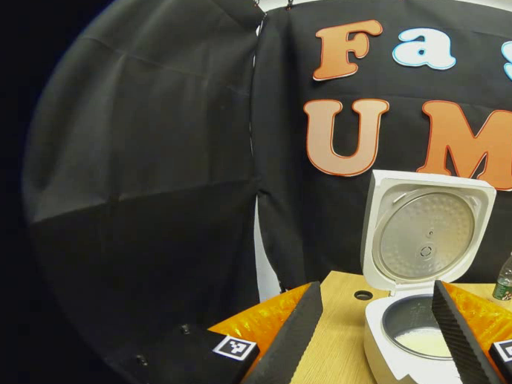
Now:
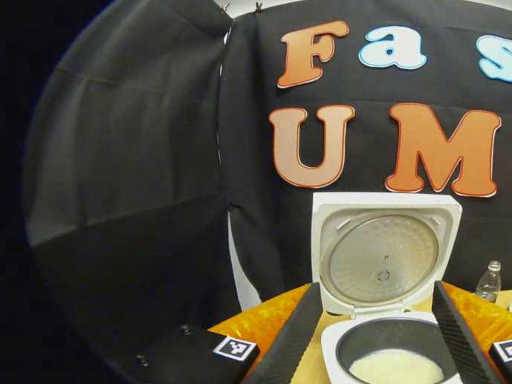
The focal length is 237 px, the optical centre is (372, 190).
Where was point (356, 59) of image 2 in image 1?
[390, 57]
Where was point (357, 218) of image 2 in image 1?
[411, 194]
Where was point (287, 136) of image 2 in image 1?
[322, 126]
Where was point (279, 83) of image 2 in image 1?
[315, 76]
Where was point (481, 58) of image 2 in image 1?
[506, 62]
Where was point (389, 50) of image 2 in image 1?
[421, 51]
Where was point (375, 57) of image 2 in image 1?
[408, 56]
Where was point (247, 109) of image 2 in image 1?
[281, 99]
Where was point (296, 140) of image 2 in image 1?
[330, 130]
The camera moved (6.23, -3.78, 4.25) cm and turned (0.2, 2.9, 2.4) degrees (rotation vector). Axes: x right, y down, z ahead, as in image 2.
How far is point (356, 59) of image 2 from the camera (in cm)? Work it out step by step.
Same point in image 1: (390, 57)
Lens distortion: too large to triangulate
Depth ≈ 71.7 cm
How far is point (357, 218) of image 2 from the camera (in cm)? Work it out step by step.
Same point in image 1: (411, 194)
Lens distortion: small
Corrected for the turn = (411, 194) rotated by (-0.2, -2.9, -2.4) degrees = (399, 193)
Shift in x = 399 - 357 = 42 px
Pixels from centre = 399 - 372 = 27 px
Depth = (focal length × move right - pixels from centre × move ahead) / shift = (237 × 6.23 - 27 × 4.25) / 42 = (1476.51 - 114.75) / 42 = 1361.76 / 42 = 32.4 cm
